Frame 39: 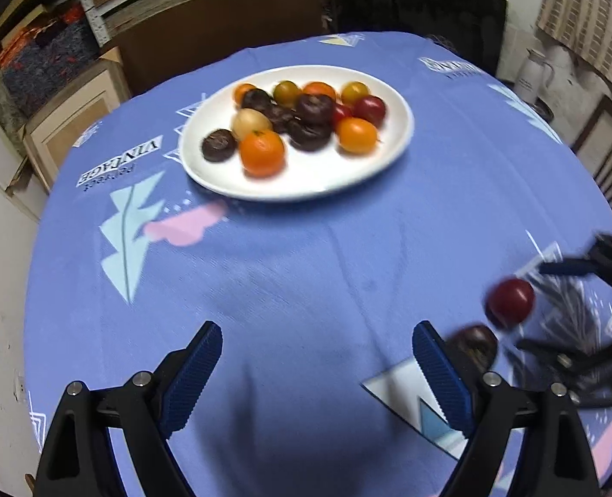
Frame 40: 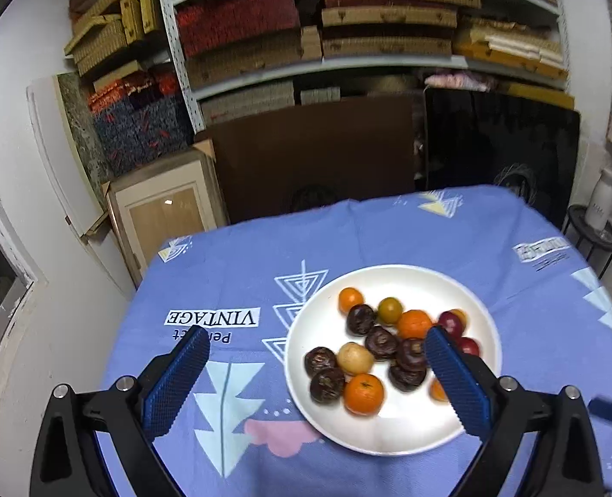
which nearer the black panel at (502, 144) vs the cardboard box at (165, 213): black panel
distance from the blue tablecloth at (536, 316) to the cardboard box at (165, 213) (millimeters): 1284
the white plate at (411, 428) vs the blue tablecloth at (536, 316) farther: blue tablecloth
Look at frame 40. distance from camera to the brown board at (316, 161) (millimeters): 1027
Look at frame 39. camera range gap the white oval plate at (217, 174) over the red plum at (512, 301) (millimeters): 103
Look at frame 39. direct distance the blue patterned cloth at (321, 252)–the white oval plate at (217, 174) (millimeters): 133
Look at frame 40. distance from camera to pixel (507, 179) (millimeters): 913
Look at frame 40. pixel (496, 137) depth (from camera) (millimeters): 821
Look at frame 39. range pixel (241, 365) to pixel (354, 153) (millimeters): 215
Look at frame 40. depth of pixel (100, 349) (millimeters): 943
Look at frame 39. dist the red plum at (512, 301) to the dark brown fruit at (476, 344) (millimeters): 47
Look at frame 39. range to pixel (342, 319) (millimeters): 185
